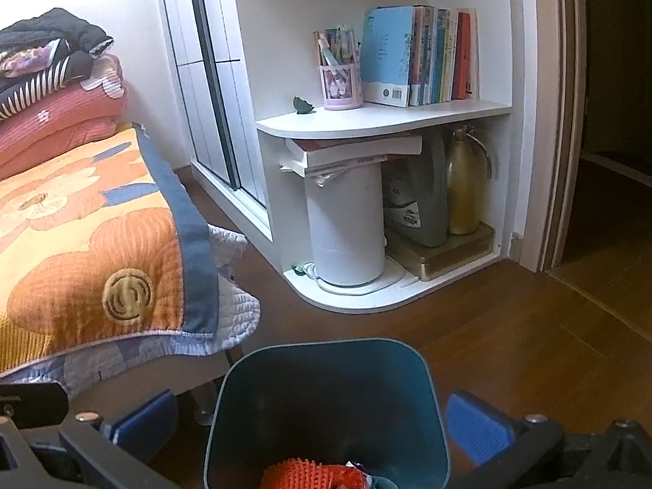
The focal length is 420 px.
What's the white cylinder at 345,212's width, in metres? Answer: 0.169 m
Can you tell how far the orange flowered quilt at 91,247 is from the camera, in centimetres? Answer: 50.7 cm
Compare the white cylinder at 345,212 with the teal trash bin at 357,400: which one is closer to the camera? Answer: The teal trash bin
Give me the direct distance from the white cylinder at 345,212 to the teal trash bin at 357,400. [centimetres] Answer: 45.8 cm
